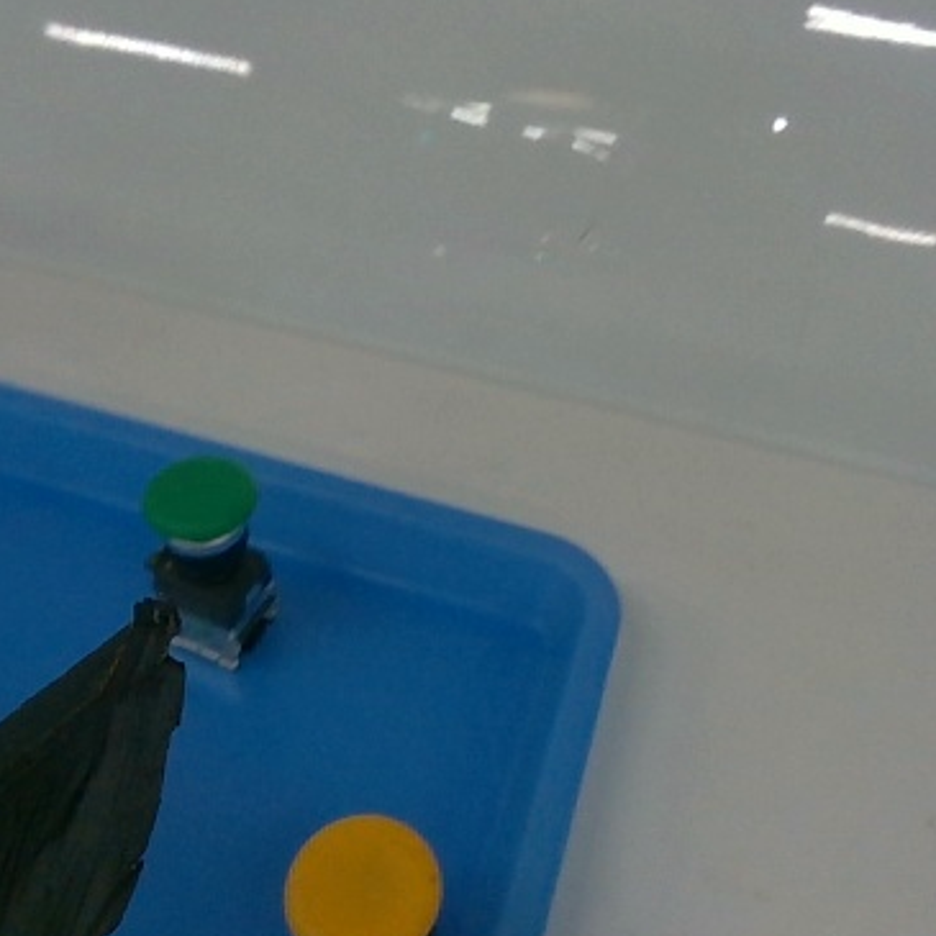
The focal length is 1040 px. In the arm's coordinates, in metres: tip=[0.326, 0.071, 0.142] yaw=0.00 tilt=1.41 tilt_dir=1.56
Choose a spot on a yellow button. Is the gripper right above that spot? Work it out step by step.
Yellow button: at (365, 896)
Where the gripper would land: below the picture
Gap right in the picture ≈ -0.029 m
Gap up in the picture ≈ 0.058 m
Picture right, in the arm's axes = (cos(yaw), sin(yaw)) = (cos(0.00), sin(0.00)) = (1.000, 0.000)
Picture up, in the arm's axes = (-sin(yaw), cos(yaw)) = (0.000, 1.000)
Move = gap right × picture right + gap up × picture up = -0.029 × (1.000, 0.000) + 0.058 × (0.000, 1.000) = (-0.029, 0.058) m
Goal = tip + move = (0.326, 0.071) + (-0.029, 0.058) = (0.297, 0.129) m
Length of the move = √((-0.029)² + 0.058²) = 0.065 m
Lined up (within 0.02 m)? 0.065 ≥ 0.02, so no
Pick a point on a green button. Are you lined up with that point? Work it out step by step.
Green button: at (203, 498)
Where the gripper would land: below the picture
Gap right in the picture ≈ -0.098 m
Gap up in the picture ≈ 0.188 m
Picture right, in the arm's axes = (cos(yaw), sin(yaw)) = (cos(0.00), sin(0.00)) = (1.000, 0.000)
Picture up, in the arm's axes = (-sin(yaw), cos(yaw)) = (0.000, 1.000)
Move = gap right × picture right + gap up × picture up = -0.098 × (1.000, 0.000) + 0.188 × (0.000, 1.000) = (-0.098, 0.188) m
Goal = tip + move = (0.326, 0.071) + (-0.098, 0.188) = (0.228, 0.259) m
Length of the move = √((-0.098)² + 0.188²) = 0.212 m
Lined up (within 0.02 m)? 0.212 ≥ 0.02, so no
